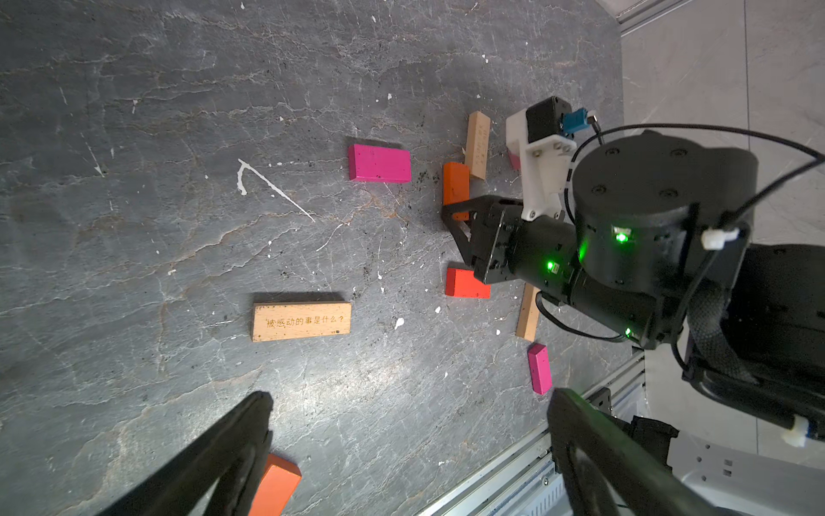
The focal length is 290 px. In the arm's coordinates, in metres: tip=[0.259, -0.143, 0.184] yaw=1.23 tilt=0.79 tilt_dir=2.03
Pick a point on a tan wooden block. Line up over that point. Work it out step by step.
Tan wooden block: pixel (290, 319)
Where the gripper would land: (294, 328)
Offset right in the picture ≈ -0.003 m
Offset up in the picture ≈ 0.006 m
Picture right, in the arm's axes = (cos(yaw), sin(yaw)) = (cos(1.23), sin(1.23)) = (0.334, 0.942)
Picture up, in the arm's axes = (-sin(yaw), cos(yaw)) = (-0.942, 0.334)
Move = offset right × picture right + offset up × picture up = -0.003 × (0.334, 0.942) + 0.006 × (-0.942, 0.334) = (-0.007, -0.001) m
Target = tip + move = (0.259, -0.143) + (-0.007, -0.001) = (0.252, -0.144) m
Distance to move = √((-0.007)² + (-0.001)²) = 0.007 m
Lined up before moving (within 0.02 m)? 0.007 < 0.02, so yes
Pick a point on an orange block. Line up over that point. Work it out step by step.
Orange block: pixel (282, 474)
Where the gripper would land: (294, 328)
Offset right in the picture ≈ -0.005 m
Offset up in the picture ≈ -0.102 m
Picture right, in the arm's axes = (cos(yaw), sin(yaw)) = (cos(1.23), sin(1.23)) = (0.334, 0.942)
Picture up, in the arm's axes = (-sin(yaw), cos(yaw)) = (-0.942, 0.334)
Move = offset right × picture right + offset up × picture up = -0.005 × (0.334, 0.942) + (-0.102) × (-0.942, 0.334) = (0.094, -0.039) m
Target = tip + move = (0.259, -0.143) + (0.094, -0.039) = (0.353, -0.182) m
Distance to move = √(0.094² + (-0.039)²) = 0.102 m
Lined up before moving (within 0.02 m)? 0.102 ≥ 0.02, so no
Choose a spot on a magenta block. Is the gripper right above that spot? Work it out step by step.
Magenta block: pixel (376, 164)
Where the gripper would land: (294, 328)
Offset right in the picture ≈ 0.066 m
Offset up in the picture ≈ 0.133 m
Picture right, in the arm's axes = (cos(yaw), sin(yaw)) = (cos(1.23), sin(1.23)) = (0.334, 0.942)
Picture up, in the arm's axes = (-sin(yaw), cos(yaw)) = (-0.942, 0.334)
Move = offset right × picture right + offset up × picture up = 0.066 × (0.334, 0.942) + 0.133 × (-0.942, 0.334) = (-0.103, 0.107) m
Target = tip + move = (0.259, -0.143) + (-0.103, 0.107) = (0.156, -0.036) m
Distance to move = √((-0.103)² + 0.107²) = 0.149 m
Lined up (within 0.02 m)? 0.149 ≥ 0.02, so no
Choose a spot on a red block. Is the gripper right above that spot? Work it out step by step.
Red block: pixel (462, 284)
Where the gripper would land: (294, 328)
Offset right in the picture ≈ 0.180 m
Offset up in the picture ≈ 0.027 m
Picture right, in the arm's axes = (cos(yaw), sin(yaw)) = (cos(1.23), sin(1.23)) = (0.334, 0.942)
Picture up, in the arm's axes = (-sin(yaw), cos(yaw)) = (-0.942, 0.334)
Move = offset right × picture right + offset up × picture up = 0.180 × (0.334, 0.942) + 0.027 × (-0.942, 0.334) = (0.035, 0.179) m
Target = tip + move = (0.259, -0.143) + (0.035, 0.179) = (0.294, 0.036) m
Distance to move = √(0.035² + 0.179²) = 0.182 m
Lined up (within 0.02 m)? 0.182 ≥ 0.02, so no
